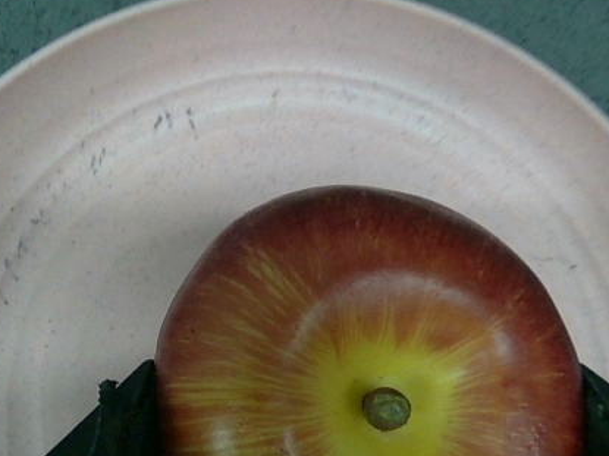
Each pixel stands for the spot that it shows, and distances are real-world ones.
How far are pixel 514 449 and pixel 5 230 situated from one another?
0.137 metres

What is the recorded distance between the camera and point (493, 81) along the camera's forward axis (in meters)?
0.182

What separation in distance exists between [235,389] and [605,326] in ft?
0.439

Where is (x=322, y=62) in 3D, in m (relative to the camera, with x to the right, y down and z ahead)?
(0.005, -0.050, 0.183)

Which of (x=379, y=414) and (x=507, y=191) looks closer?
(x=379, y=414)

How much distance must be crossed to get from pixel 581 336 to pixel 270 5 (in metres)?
0.135

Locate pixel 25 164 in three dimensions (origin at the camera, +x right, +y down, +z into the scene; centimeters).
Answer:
(-7.6, -1.7, 16.0)

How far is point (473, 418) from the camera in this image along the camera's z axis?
8.2 centimetres

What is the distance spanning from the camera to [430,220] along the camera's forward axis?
9.4cm

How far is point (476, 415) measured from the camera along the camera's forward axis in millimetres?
82

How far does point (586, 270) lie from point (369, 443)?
0.124 m

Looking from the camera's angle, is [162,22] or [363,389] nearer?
[363,389]

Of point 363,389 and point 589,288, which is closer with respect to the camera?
point 363,389

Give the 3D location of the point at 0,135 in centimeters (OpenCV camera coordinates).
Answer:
(-8.0, -2.4, 15.6)

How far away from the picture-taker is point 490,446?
8.0 cm

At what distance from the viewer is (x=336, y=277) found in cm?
8.7

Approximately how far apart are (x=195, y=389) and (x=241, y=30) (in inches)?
4.91

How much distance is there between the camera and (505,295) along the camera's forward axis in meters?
0.089

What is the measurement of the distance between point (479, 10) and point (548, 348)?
0.172m

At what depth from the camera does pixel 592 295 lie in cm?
17.4

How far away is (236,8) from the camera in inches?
6.94
